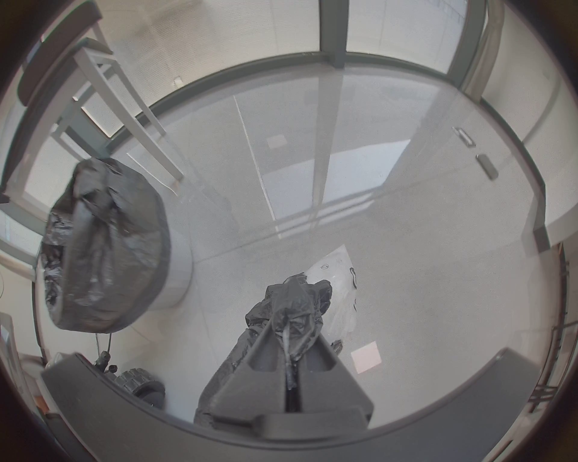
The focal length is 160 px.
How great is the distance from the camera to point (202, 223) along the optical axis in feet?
1.084

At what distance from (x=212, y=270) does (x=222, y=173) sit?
24.5 centimetres

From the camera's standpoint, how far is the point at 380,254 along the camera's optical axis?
0.274 meters

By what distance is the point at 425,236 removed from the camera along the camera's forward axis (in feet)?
0.898

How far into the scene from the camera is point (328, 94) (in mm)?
475

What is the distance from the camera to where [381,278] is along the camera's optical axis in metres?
0.259

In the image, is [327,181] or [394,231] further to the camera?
[327,181]

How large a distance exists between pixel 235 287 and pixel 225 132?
0.469 metres

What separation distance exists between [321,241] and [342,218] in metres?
0.066

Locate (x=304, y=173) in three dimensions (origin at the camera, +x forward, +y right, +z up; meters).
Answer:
(0.349, 0.038, 0.135)

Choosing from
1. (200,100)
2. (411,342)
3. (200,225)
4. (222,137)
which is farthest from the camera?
(200,100)

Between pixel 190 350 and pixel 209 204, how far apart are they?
32.9 centimetres

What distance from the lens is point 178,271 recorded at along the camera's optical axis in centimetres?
24.4

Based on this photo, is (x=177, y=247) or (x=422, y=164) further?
(x=422, y=164)

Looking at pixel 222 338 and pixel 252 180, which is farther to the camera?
pixel 252 180

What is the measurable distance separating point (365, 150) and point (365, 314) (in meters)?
0.388

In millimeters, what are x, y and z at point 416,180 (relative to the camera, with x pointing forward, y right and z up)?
(320, 328, 132)

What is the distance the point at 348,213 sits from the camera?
307 millimetres

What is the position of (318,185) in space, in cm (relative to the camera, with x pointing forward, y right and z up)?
(33.5, 6.7, 10.2)

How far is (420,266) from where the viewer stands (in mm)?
255

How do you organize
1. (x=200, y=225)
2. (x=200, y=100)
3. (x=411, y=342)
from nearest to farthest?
(x=411, y=342)
(x=200, y=225)
(x=200, y=100)

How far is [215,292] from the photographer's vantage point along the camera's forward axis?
0.911 feet

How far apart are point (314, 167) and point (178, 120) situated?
27.13 inches
